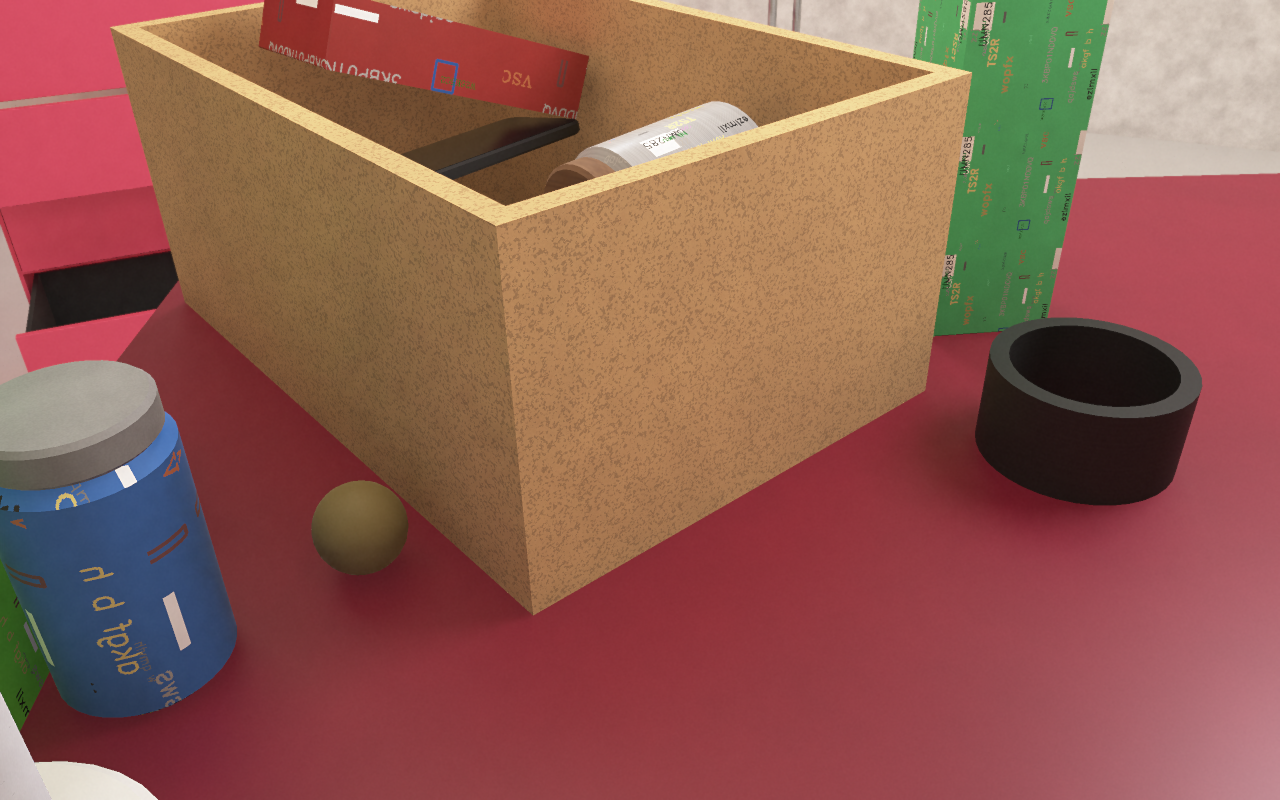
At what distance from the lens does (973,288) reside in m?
0.610

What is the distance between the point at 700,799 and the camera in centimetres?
35.8

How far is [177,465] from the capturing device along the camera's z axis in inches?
14.39

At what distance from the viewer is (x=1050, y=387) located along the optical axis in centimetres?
55.3

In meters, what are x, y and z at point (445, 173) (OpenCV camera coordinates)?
(-0.110, -0.128, 0.599)

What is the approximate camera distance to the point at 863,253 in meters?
0.485

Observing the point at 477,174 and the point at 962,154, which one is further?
the point at 477,174

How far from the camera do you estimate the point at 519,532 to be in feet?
1.359

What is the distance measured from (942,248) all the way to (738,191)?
0.161 m

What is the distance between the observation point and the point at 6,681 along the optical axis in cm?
37.9

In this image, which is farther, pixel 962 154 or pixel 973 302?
pixel 973 302

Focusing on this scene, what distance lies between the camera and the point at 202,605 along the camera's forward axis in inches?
15.23

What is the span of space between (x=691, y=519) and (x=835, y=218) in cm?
14.7

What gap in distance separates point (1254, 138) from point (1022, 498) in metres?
3.295

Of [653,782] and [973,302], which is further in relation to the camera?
[973,302]

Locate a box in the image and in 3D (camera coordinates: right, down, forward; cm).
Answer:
[425, 53], at (-11.7, -19.0, 58.2)

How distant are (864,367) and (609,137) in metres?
0.259

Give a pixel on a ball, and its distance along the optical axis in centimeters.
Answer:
[359,527], 43.2 centimeters

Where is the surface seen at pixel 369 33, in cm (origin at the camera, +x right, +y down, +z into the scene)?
(-14.2, -19.2, 55.7)
